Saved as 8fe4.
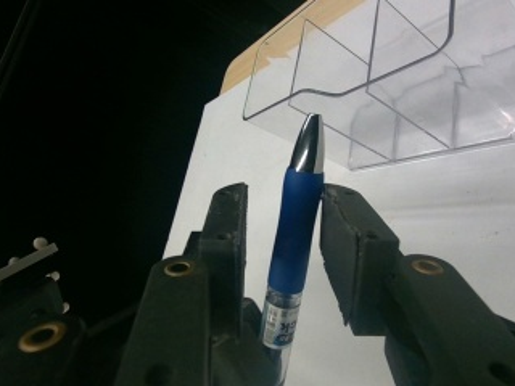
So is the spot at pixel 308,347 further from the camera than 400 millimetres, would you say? no
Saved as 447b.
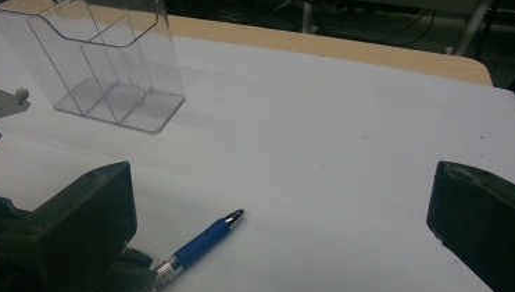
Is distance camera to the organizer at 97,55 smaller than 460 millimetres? yes
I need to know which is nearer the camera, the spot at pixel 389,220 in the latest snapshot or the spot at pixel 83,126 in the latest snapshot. the spot at pixel 389,220 in the latest snapshot
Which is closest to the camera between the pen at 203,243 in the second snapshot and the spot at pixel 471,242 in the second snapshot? the spot at pixel 471,242 in the second snapshot
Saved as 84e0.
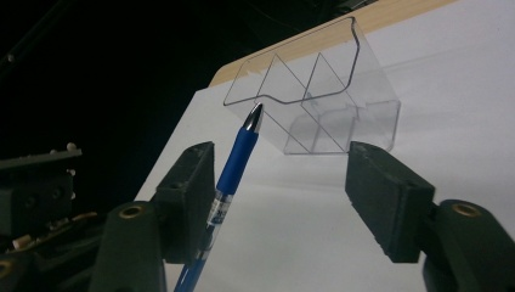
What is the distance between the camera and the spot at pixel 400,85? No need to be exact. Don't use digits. two hundred fifty-six millimetres
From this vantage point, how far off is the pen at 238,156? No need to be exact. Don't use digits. one hundred forty-six millimetres
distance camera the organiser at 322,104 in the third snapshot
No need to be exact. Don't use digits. two hundred millimetres
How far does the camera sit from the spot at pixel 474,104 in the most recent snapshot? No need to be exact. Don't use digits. two hundred two millimetres
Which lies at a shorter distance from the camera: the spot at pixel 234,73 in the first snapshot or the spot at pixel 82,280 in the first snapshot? the spot at pixel 234,73 in the first snapshot
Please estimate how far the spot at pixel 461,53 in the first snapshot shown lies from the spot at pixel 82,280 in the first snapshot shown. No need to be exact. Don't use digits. one thousand one hundred sixty-seven millimetres
